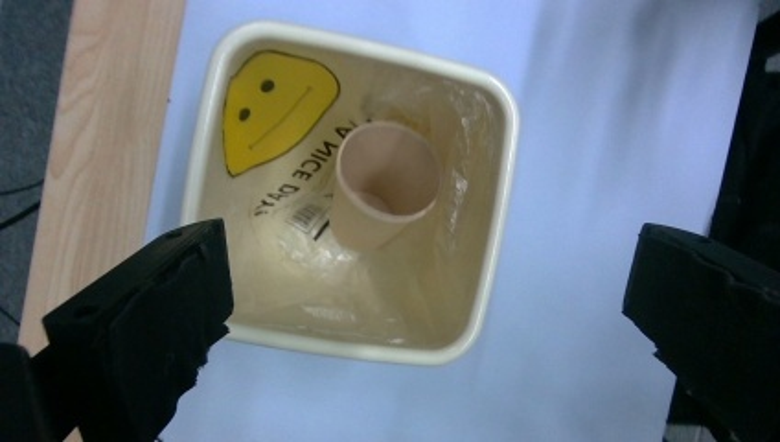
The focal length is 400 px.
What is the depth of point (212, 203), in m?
0.21
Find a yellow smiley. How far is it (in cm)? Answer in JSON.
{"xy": [282, 87], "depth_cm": 22.3}
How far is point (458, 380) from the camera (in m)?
0.36
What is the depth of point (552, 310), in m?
0.36
